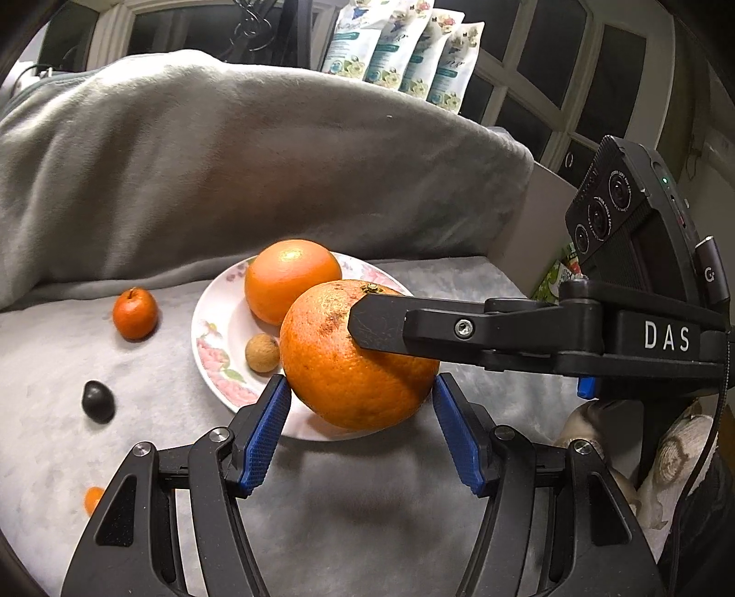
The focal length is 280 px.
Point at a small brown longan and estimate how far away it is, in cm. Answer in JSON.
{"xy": [261, 351], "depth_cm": 17.2}
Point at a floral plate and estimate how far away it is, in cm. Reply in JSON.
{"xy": [223, 322], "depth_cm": 18.7}
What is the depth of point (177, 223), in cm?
19.8
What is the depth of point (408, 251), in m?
0.351
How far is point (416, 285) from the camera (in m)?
0.310
